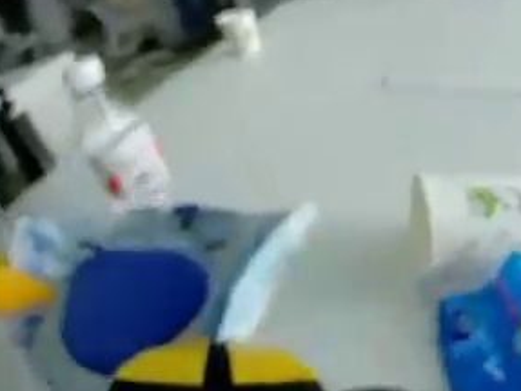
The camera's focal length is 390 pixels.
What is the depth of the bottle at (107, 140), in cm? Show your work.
True span: about 5.3 cm
Endpoints: (84, 155), (140, 120)
Span in pixels = sqrt((140 - 84)^2 + (155 - 120)^2) = 66 px
Depth = focal length * true span / span in pixels = 390 * 5.3 / 66 = 31.3 cm
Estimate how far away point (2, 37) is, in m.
3.786
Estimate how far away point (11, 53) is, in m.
3.895
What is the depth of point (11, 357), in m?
0.286
